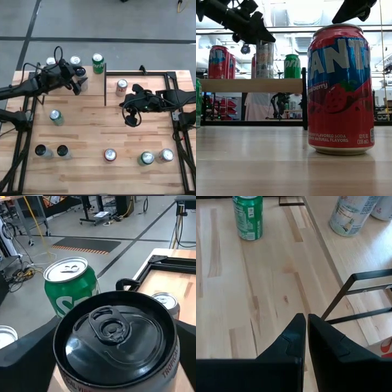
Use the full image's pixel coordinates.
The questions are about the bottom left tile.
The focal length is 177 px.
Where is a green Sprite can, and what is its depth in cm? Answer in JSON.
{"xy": [70, 285], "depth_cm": 19.1}
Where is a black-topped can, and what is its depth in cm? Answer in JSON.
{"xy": [115, 340], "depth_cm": 7.5}
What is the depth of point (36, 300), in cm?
213.6
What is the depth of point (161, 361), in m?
0.069
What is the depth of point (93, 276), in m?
0.210
